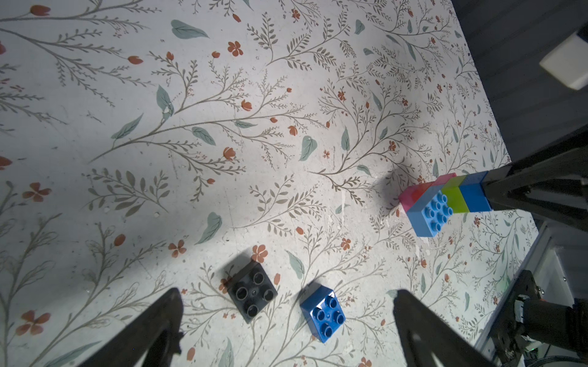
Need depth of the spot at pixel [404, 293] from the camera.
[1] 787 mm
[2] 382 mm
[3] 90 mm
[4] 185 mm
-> [3] 90 mm
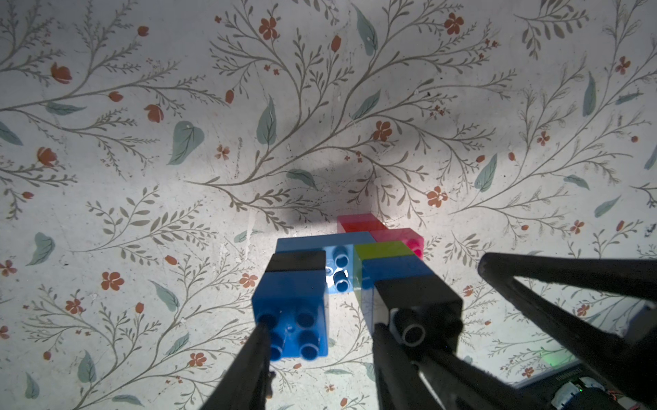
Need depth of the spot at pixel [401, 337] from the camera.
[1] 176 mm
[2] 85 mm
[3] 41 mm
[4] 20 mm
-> [2] 85 mm
